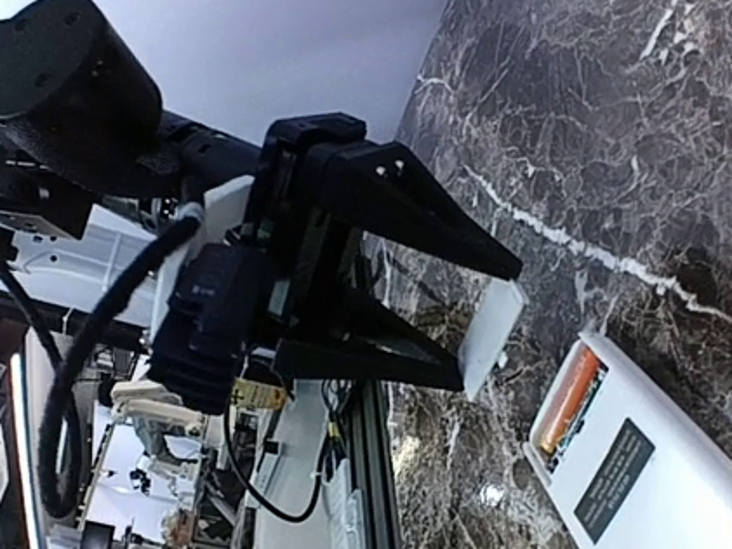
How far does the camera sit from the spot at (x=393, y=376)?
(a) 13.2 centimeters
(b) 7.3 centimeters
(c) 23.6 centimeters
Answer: c
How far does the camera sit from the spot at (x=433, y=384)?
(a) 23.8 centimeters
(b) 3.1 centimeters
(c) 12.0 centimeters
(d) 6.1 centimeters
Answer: a
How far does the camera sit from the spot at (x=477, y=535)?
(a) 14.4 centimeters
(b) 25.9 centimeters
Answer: b
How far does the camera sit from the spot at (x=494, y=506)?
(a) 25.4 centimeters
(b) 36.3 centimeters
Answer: a
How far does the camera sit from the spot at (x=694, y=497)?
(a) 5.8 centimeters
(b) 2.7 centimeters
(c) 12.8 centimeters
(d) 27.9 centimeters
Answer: c
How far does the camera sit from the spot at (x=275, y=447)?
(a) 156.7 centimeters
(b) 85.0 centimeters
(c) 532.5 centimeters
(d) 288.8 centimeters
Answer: b
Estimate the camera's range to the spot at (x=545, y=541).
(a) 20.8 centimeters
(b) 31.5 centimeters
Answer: a
